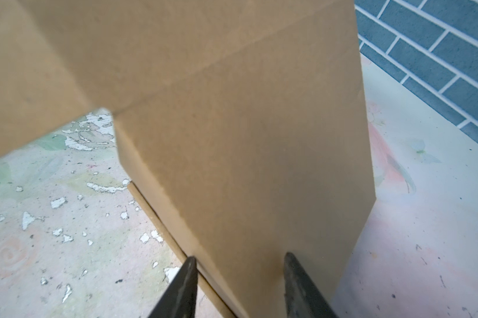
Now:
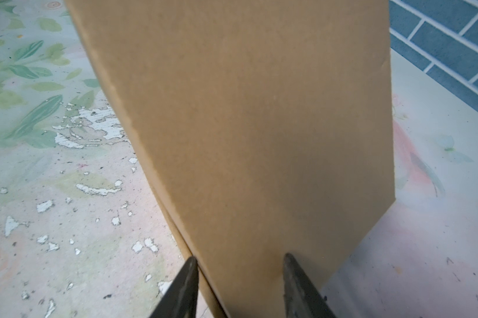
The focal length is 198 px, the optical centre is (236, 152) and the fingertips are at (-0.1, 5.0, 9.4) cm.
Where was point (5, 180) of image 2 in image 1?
[20, 180]
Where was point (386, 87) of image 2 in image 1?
[362, 110]
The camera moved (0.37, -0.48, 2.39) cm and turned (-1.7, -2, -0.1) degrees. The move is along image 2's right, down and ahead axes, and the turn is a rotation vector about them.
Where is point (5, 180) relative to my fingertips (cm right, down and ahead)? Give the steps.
Same point in image 1: (20, 180)
Lens distortion: small
Corrected for the turn = (20, 180) rotated by (1.7, 2, 0.1) degrees = (35, 173)
Disparity in x = 35 - 5 = 30 px
Pixels from centre = 35 - 236 = -201 px
Depth = (focal length × move right - pixels from centre × move ahead) / disparity = (198 × 0.37 - (-201) × 2.39) / 30 = (73.26 - (-480.39)) / 30 = 553.65 / 30 = 18.5 cm
Right of the camera ≈ -21.7 cm
Down from the camera ≈ 2.4 cm
From the fingertips = (right, down, depth) - fingertips = (-21.7, 2.4, 18.5) - (-0.1, 5.0, 9.4) = (-21.6, -2.6, 9.1) cm
Would closing now pinch that exact spot? no
